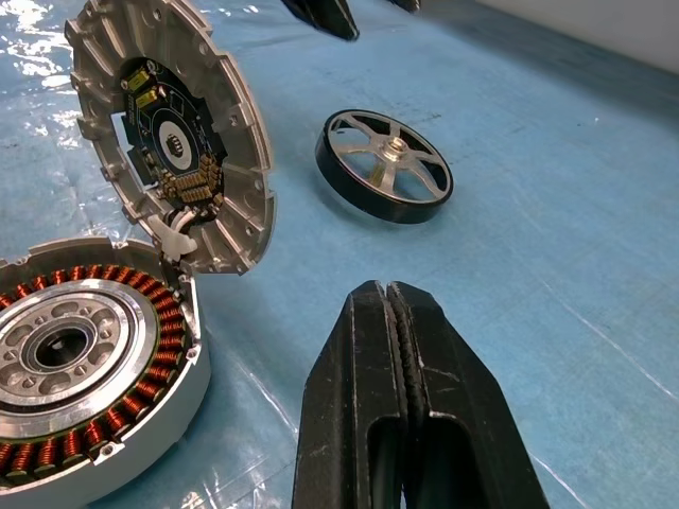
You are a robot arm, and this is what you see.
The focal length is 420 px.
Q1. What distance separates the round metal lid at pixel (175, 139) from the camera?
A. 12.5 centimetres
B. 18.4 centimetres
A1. A

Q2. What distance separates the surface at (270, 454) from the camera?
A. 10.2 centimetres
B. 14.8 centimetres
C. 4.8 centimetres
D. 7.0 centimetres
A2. B

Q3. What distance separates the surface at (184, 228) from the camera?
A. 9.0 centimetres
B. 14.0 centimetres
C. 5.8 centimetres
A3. B

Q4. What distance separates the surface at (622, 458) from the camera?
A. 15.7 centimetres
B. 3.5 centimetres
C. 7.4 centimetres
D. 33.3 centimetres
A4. A

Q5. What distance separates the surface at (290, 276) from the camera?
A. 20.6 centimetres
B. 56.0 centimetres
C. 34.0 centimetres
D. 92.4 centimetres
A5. A

